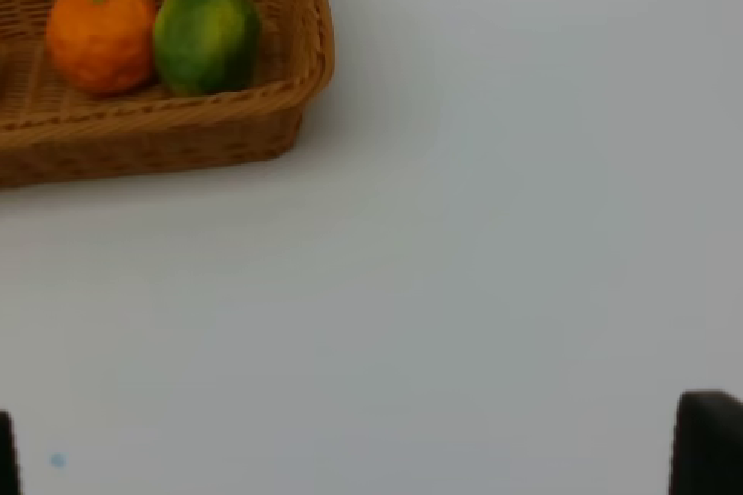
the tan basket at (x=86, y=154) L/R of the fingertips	left
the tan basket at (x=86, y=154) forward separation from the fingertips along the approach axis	0.409 metres
